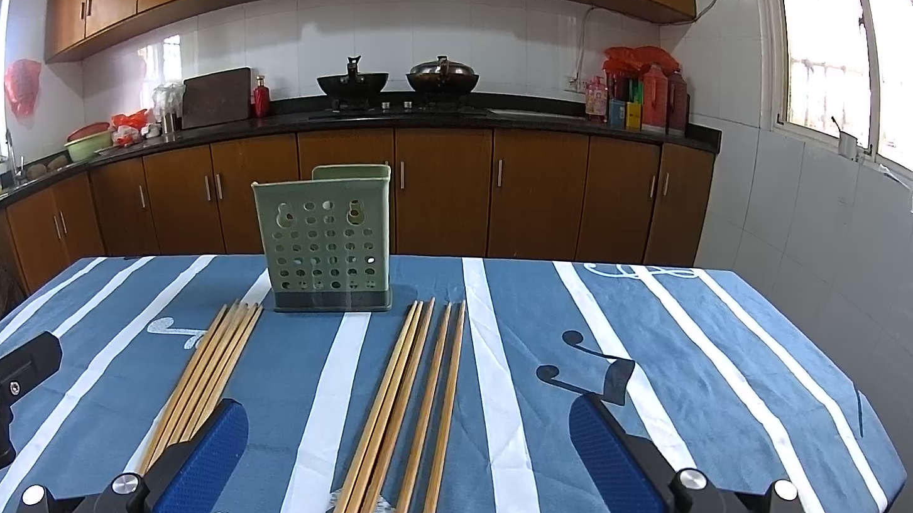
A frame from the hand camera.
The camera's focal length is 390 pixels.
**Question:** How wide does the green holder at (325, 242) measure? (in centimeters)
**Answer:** That'd be about 13 cm.

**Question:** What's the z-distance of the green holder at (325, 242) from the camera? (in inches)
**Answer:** Around 15 in.

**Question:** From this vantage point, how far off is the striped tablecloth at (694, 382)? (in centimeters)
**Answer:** It's 30 cm away.

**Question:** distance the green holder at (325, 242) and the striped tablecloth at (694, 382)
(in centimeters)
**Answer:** ~39 cm

